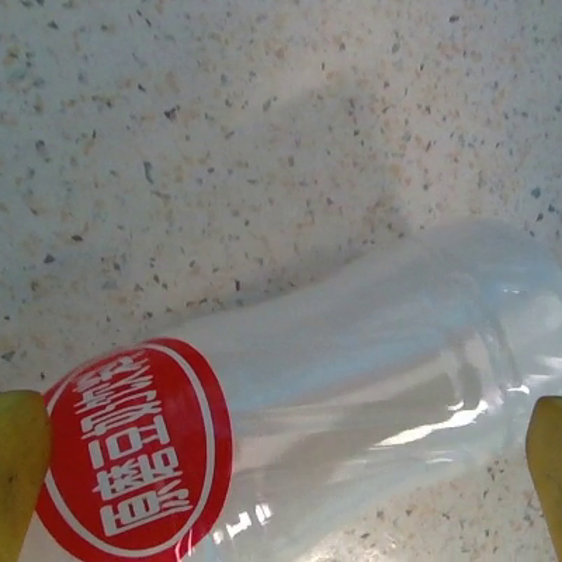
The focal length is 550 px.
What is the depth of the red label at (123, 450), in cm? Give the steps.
Real size ≈ 2.9 cm
Edge pixels: (52, 450), (232, 450)
Size in the image = 232 - 52 = 180 px
Depth = focal length · real size / size in the image = 550 · 2.9 / 180 = 8.9 cm
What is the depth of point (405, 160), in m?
0.181
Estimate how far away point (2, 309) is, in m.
0.136
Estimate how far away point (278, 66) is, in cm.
16.9
